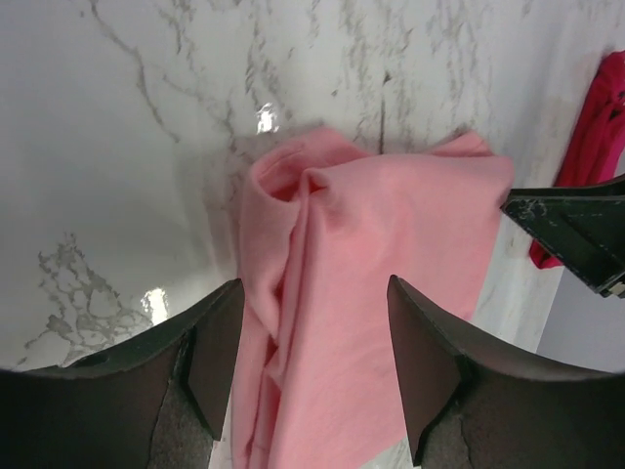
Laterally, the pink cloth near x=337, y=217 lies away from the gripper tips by 1 centimeter to the right.
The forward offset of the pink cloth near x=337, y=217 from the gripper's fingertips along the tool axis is 3 centimeters.
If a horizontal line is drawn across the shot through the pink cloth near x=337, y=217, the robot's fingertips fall below it.
